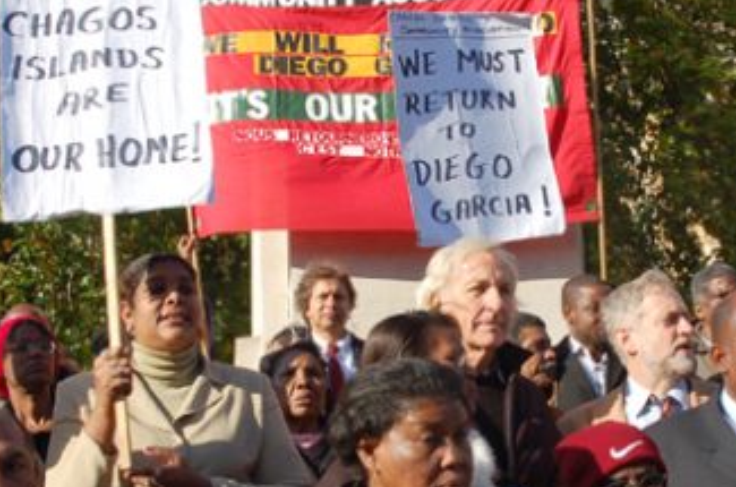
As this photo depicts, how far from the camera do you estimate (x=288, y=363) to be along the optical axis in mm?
6133

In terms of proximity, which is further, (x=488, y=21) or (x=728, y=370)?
(x=488, y=21)

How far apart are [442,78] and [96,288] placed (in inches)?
290

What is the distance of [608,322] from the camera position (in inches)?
222

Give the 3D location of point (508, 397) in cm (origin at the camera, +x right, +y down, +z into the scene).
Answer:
(45, 49, 524)

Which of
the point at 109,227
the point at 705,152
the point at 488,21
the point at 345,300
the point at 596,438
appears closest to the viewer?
the point at 596,438

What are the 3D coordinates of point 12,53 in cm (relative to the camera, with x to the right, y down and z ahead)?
(-121, -65, 577)

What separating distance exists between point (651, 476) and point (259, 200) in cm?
571

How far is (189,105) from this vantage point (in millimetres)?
5658

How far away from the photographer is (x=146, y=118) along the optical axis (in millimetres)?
5609

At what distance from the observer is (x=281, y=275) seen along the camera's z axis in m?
9.82

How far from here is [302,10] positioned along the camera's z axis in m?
9.86

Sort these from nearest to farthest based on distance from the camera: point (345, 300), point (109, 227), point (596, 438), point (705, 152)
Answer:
point (596, 438), point (109, 227), point (345, 300), point (705, 152)

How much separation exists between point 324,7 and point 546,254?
1.97 metres

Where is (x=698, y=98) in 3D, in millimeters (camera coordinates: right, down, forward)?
(3522, -1547, 17532)

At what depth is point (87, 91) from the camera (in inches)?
223

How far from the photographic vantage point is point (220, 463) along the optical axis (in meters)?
4.79

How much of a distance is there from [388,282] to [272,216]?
2.63 ft

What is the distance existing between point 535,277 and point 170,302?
5.15 metres

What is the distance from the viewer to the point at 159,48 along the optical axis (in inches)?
226

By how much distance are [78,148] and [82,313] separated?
9756 millimetres

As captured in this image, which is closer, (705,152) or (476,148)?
(476,148)

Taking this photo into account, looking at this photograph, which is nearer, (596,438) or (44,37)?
(596,438)
